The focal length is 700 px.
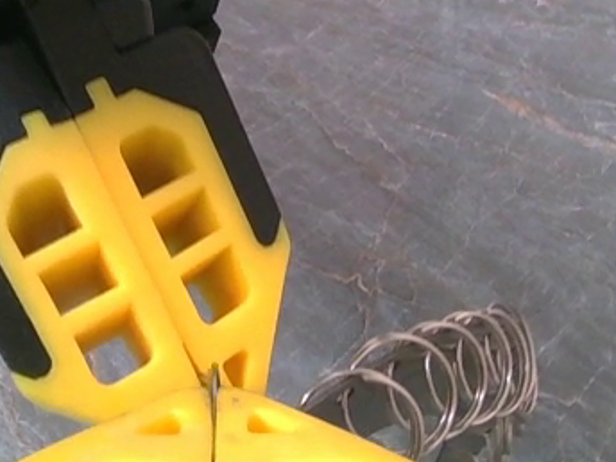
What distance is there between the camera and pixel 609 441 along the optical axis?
0.961 feet

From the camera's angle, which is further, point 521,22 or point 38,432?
point 521,22

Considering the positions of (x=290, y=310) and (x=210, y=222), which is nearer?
(x=210, y=222)

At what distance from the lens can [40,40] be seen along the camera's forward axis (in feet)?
0.345

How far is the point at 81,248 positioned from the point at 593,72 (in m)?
0.416

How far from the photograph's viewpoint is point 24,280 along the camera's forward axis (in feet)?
0.338

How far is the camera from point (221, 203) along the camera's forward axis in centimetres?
11.9

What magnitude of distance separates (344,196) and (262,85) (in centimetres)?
11.9

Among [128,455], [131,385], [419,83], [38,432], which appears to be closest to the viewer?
[128,455]

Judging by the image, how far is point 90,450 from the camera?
0.073 m

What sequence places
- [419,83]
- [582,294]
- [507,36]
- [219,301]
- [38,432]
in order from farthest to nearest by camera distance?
[507,36] > [419,83] > [582,294] > [38,432] > [219,301]

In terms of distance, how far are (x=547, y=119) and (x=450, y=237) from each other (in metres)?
0.112

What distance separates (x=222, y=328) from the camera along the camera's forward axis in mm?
118

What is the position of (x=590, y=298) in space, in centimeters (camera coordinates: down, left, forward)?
(2.9, -12.6, 33.8)

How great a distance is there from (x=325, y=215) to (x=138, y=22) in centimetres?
27.1

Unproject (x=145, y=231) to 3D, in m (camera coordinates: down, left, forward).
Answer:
(0.000, 0.026, 0.112)

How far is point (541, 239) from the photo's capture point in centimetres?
36.2

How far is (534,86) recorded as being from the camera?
1.458 feet

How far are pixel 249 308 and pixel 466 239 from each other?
0.851 ft

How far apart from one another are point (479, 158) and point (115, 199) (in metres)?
0.321

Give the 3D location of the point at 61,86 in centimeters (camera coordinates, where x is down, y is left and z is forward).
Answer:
(-2.3, 3.9, 10.6)

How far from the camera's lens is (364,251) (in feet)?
1.188

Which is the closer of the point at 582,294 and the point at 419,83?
the point at 582,294
